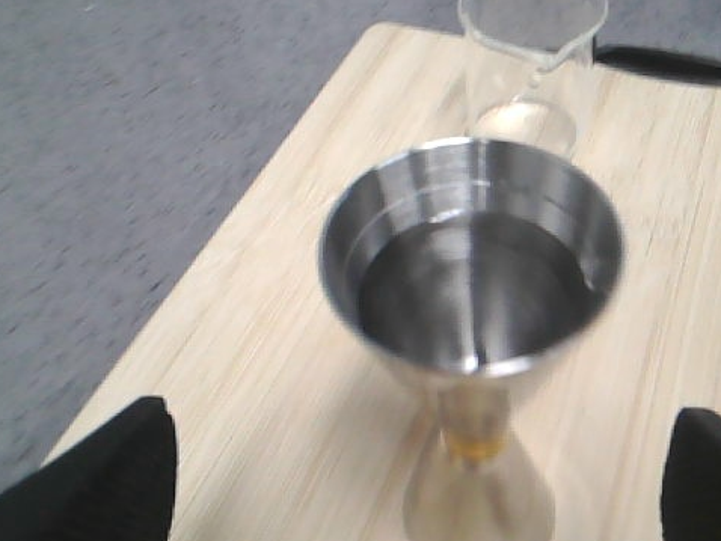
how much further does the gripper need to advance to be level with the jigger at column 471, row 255 2.6 centimeters
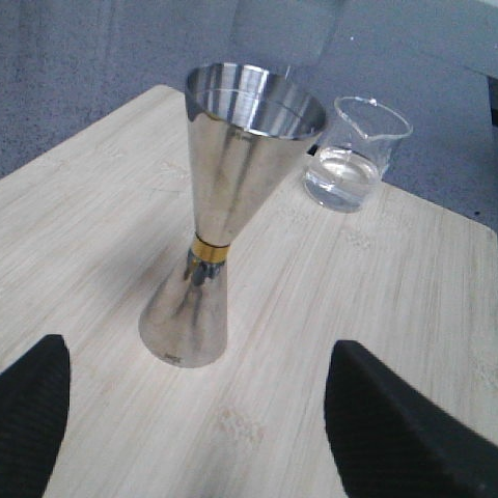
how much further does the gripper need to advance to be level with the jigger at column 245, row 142 5.0 centimeters
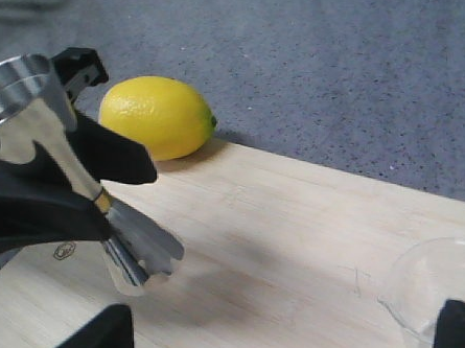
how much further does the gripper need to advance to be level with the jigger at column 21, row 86 11.2 centimeters
